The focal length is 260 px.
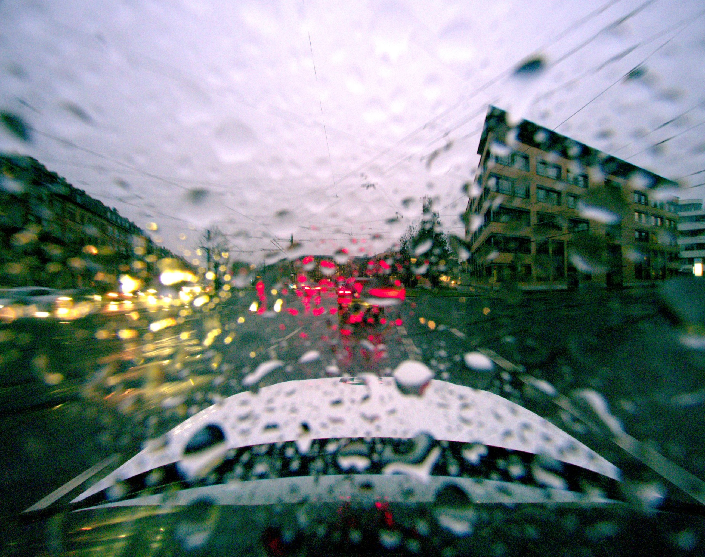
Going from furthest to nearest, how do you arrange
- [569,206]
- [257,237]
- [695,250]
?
[695,250]
[569,206]
[257,237]

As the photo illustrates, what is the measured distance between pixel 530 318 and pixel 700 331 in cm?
388

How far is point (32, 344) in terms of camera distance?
6.87 metres

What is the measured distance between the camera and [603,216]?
1669 inches

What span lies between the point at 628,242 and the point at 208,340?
218 feet

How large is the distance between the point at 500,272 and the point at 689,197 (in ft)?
303

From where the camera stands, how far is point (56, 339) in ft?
24.6

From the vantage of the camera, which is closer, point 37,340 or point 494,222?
point 37,340

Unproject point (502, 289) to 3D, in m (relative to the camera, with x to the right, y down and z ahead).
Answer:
(17.06, 1.42, 31.04)

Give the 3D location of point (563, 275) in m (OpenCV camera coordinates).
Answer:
(29.27, -0.24, 37.40)

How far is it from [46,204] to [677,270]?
11517 centimetres

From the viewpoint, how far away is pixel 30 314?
12.7 m

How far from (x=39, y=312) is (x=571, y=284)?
2099 inches

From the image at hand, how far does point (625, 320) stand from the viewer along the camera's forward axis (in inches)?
347

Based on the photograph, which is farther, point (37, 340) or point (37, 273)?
point (37, 273)

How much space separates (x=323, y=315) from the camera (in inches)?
374

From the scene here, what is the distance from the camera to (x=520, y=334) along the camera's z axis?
6.89 m

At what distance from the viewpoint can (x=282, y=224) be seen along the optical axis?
19.0m

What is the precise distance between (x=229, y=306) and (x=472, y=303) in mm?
23645

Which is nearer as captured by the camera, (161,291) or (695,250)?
(161,291)

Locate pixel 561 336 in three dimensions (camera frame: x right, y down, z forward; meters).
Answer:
(5.14, 1.47, 6.64)

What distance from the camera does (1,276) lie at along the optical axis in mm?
29397

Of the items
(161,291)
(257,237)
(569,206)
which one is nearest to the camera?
(257,237)
